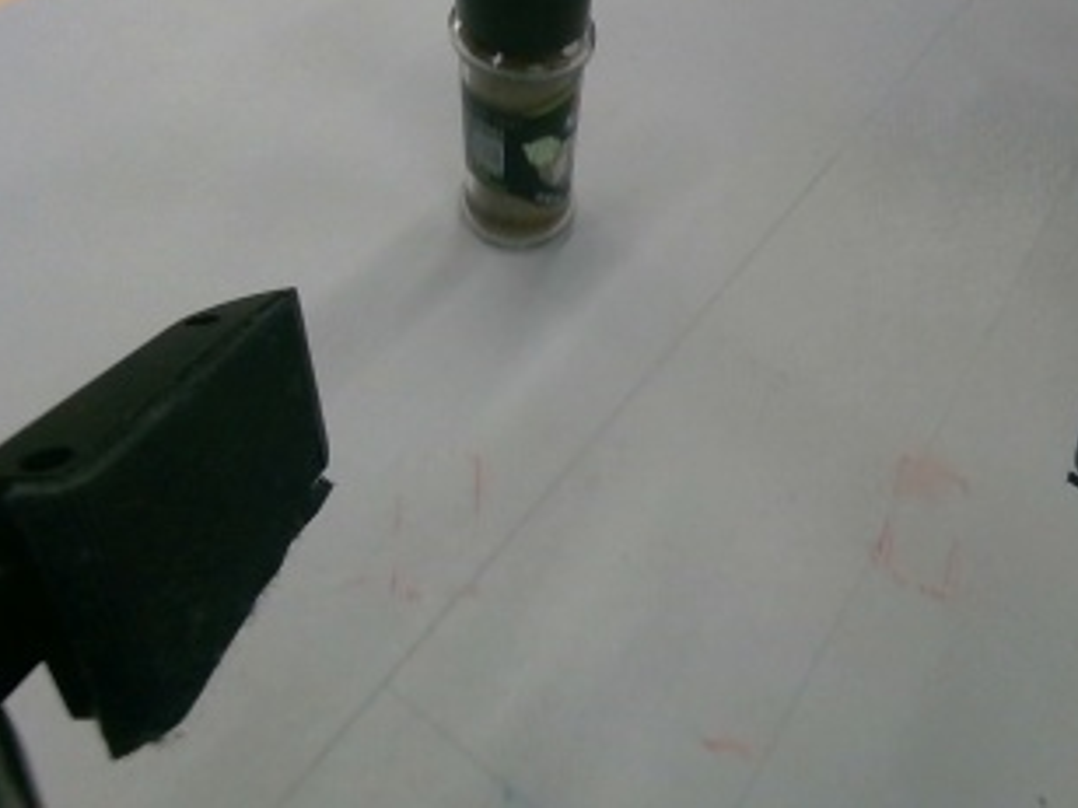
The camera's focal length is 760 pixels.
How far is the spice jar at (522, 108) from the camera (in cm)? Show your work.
Physical size ≈ 3.4 cm
Opposite edges: (463, 108), (575, 108)
Apparent size = 575 - 463 = 112 px
Distance from the camera = focal length · physical size / apparent size = 760 · 3.4 / 112 = 23.1 cm
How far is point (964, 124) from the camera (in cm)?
35.9
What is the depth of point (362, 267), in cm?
26.0
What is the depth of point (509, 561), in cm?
21.6
